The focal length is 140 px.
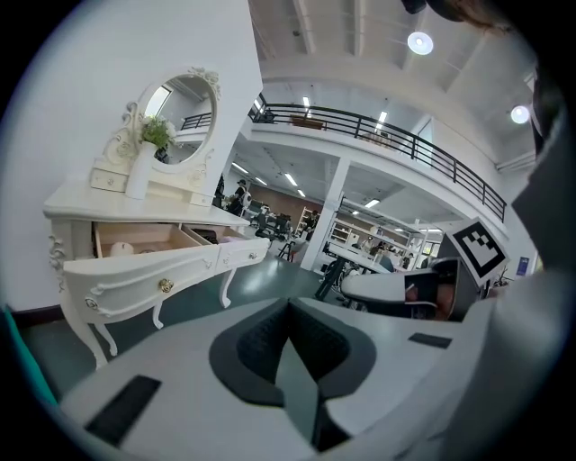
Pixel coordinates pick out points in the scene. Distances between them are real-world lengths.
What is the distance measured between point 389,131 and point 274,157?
327.7 centimetres

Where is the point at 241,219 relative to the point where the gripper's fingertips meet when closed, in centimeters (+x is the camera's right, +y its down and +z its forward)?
(-32.0, -11.1, 80.0)

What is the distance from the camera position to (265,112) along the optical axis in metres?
3.135

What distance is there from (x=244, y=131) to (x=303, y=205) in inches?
139.00

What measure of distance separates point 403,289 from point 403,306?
0.017 m

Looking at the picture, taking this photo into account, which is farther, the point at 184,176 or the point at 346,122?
the point at 346,122

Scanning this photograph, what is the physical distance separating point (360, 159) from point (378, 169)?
388 millimetres

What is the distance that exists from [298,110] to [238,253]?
4.033 m

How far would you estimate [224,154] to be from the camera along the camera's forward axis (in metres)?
0.969

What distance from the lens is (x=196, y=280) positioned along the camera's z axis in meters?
0.344

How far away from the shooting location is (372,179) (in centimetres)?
302.9

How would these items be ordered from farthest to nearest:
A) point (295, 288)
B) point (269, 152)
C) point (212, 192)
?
point (269, 152)
point (295, 288)
point (212, 192)

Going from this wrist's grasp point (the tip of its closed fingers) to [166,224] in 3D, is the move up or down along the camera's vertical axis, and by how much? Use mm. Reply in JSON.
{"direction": "up", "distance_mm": 65}

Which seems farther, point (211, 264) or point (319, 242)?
point (319, 242)

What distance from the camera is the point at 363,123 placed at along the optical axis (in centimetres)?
235.8

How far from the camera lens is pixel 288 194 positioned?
18.689ft

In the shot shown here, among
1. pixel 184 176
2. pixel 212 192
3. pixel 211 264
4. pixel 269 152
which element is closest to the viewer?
pixel 211 264

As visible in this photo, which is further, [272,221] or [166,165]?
[272,221]

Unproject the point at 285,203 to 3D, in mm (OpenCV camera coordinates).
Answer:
(-41, -1014, 5726)

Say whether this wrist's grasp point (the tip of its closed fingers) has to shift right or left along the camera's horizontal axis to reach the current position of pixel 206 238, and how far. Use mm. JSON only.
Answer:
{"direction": "left", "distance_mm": 378}

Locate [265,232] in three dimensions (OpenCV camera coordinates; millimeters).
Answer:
(-599, 150, 3862)

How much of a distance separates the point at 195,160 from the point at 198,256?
738 millimetres

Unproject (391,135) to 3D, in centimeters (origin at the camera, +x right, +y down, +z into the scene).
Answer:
(242.1, -212.2, 228.1)

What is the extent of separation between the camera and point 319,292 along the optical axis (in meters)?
1.619

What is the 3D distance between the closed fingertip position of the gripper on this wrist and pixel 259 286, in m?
1.571

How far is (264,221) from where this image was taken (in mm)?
3764

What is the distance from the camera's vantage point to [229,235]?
30.75 inches
